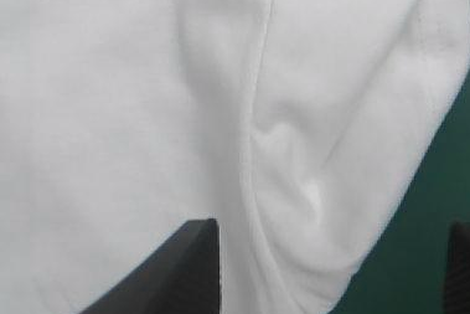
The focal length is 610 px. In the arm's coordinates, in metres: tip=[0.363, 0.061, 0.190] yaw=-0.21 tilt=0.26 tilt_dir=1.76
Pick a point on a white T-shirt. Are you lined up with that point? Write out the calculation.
White T-shirt: pixel (187, 26)
Spot straight below the gripper: (355, 166)
Gap right in the image ≈ -0.061 m
Gap up in the image ≈ 0.046 m
Image right, in the arm's axes = (cos(yaw), sin(yaw)) = (cos(-0.21), sin(-0.21)) = (0.978, -0.208)
Image up, in the arm's axes = (-sin(yaw), cos(yaw)) = (0.208, 0.978)
Move = gap right * image right + gap up * image up = -0.061 * (0.978, -0.208) + 0.046 * (0.208, 0.978) = (-0.050, 0.058) m
New position = tip + move = (0.363, 0.061) + (-0.050, 0.058) = (0.313, 0.119) m
Distance to move = sqrt((-0.050)^2 + 0.058^2) = 0.077 m
Lined up (within 0.02 m)? 0.077 >= 0.02, so no
